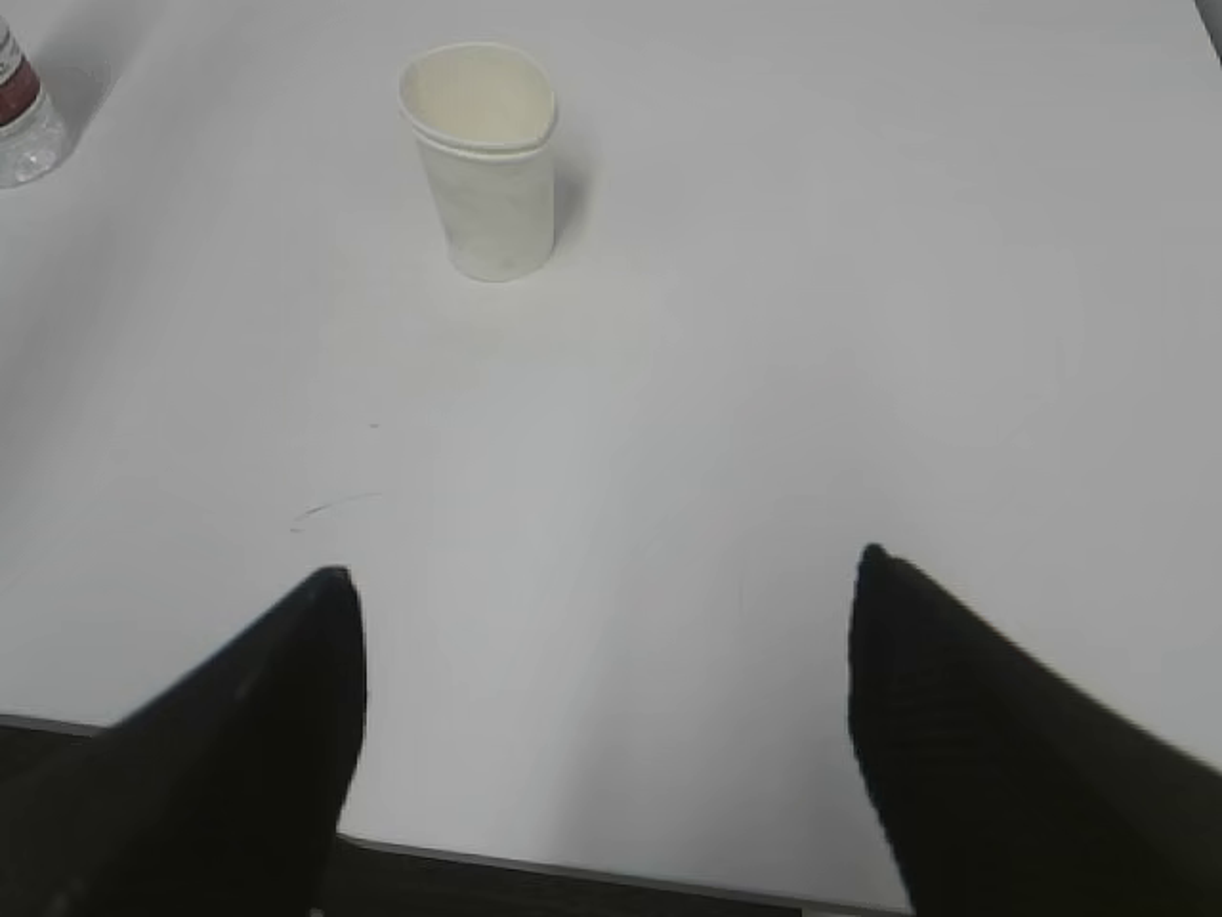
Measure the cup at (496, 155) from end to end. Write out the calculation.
Physical span ≈ 10.5 cm
Opposite edges: (459, 44), (534, 269)
Span in pixels = sqrt((534 - 459)^2 + (269 - 44)^2) = 237 px
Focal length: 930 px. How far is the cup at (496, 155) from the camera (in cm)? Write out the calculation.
Distance = focal length * physical span / span in pixels = 930 * 10.5 / 237 = 41.2 cm
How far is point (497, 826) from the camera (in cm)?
31.5
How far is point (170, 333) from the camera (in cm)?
44.2
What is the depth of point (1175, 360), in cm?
42.9
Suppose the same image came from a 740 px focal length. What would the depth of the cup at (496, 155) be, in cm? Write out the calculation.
Distance = focal length * physical span / span in pixels = 740 * 10.5 / 237 = 32.8 cm
